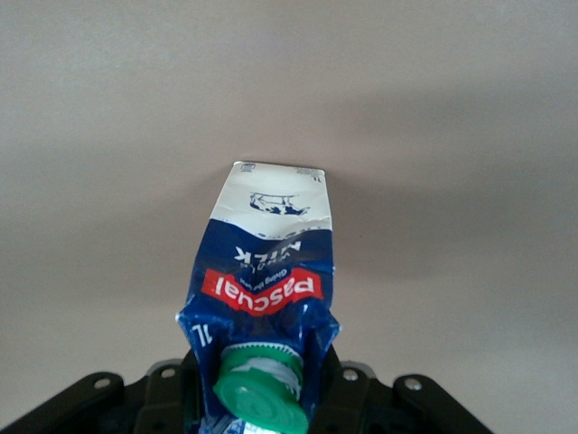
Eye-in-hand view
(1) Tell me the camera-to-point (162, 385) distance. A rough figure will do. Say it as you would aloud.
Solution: One hundred ten millimetres.
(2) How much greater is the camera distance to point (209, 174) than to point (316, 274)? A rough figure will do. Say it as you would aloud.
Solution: One hundred fifty-four millimetres.
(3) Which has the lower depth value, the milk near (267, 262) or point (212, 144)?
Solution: The milk near (267, 262).
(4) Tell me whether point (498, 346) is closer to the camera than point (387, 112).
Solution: No.
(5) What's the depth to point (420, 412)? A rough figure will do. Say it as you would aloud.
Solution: Ninety-seven millimetres.
